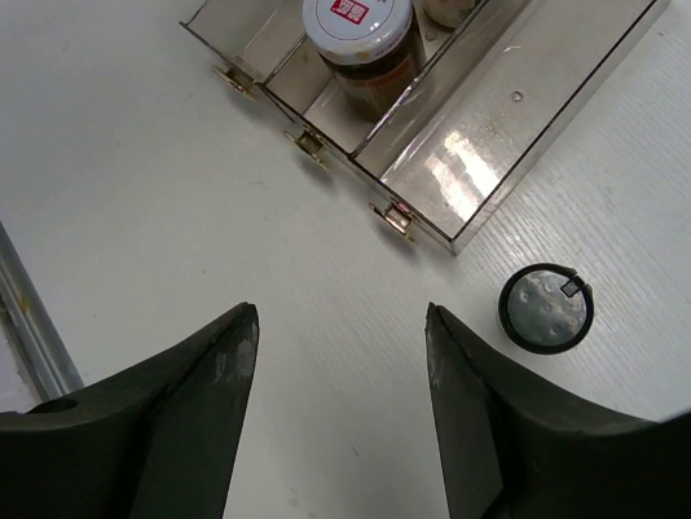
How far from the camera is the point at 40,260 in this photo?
17.04 inches

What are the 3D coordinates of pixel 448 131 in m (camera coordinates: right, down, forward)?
(0.072, -0.090, 0.353)

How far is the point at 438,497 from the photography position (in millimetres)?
322

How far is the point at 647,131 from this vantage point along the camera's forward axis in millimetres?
317

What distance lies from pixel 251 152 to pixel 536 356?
0.829 ft

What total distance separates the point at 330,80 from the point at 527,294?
237mm

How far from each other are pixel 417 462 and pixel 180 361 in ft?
0.875

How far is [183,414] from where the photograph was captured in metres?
0.091

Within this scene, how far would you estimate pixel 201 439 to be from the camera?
0.101 meters

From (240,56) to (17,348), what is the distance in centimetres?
30.2

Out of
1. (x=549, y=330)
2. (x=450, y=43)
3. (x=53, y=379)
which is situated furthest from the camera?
(x=53, y=379)

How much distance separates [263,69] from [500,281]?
24.3 cm

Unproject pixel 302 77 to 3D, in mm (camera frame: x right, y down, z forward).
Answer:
(-30, -128, 355)

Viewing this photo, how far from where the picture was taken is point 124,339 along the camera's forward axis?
40.0 centimetres

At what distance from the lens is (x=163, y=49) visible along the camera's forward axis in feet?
1.405

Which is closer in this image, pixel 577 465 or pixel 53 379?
pixel 577 465

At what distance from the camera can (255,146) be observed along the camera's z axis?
39.2cm

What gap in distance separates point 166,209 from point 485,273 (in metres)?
0.251

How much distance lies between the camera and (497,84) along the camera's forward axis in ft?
1.141

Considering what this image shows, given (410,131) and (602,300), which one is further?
(410,131)

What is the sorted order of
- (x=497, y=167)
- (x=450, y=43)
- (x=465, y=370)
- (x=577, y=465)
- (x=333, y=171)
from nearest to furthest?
(x=577, y=465) < (x=465, y=370) < (x=450, y=43) < (x=497, y=167) < (x=333, y=171)

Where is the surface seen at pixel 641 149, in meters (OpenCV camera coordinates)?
(0.190, -0.071, 0.317)

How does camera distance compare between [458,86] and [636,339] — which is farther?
[458,86]
